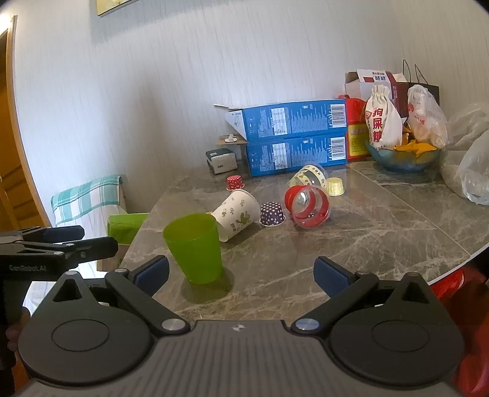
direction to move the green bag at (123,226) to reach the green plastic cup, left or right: right
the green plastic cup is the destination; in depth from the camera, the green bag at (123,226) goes closer
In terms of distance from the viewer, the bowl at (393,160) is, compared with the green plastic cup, farther.
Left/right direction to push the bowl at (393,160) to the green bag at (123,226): left.
